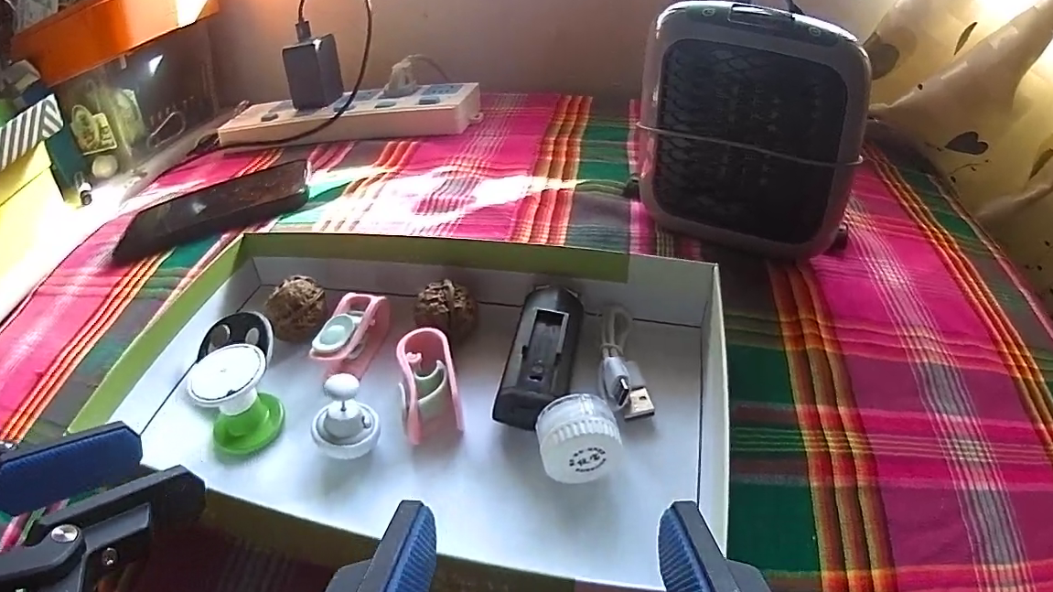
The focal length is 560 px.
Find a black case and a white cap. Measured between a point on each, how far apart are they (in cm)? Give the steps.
Black case: pixel (538, 360), depth ≈ 20.7 cm
White cap: pixel (579, 448), depth ≈ 17.8 cm
Difference across the image ≈ 3.2 cm
Depth difference = 20.7 - 17.8 = 2.9 cm
Straight-line distance = √(difference across the image² + depth difference²) = √(3.2² + 2.9²) = 4.3 cm
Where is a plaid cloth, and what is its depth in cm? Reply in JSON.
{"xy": [913, 401], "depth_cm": 21.6}
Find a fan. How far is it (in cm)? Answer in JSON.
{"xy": [757, 126], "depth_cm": 24.1}
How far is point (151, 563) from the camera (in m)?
0.167
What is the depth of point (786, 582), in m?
0.163
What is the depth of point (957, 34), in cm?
32.8
